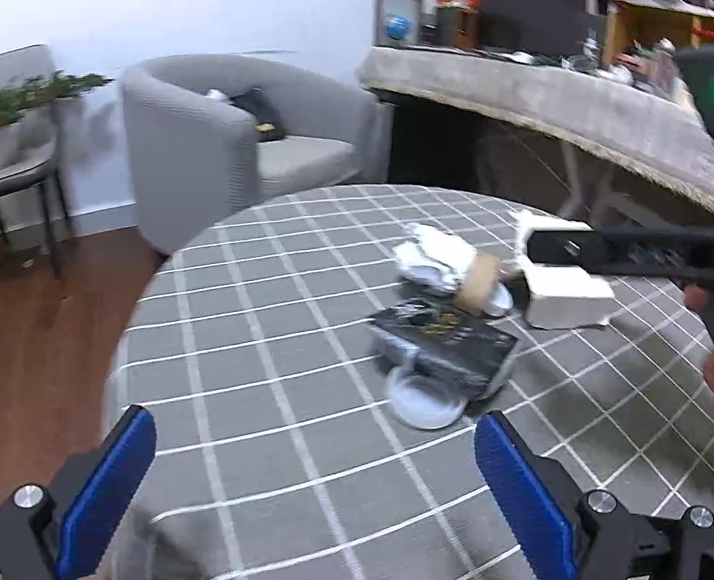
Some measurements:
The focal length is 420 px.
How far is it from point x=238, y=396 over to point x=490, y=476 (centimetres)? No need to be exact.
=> about 13 cm
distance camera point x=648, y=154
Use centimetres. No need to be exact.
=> about 70 cm
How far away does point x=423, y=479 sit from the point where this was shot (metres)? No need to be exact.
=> about 0.17 m
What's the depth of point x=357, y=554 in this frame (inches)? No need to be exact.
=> about 5 in
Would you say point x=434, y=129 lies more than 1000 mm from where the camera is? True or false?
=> true
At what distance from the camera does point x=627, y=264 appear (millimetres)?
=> about 134 mm
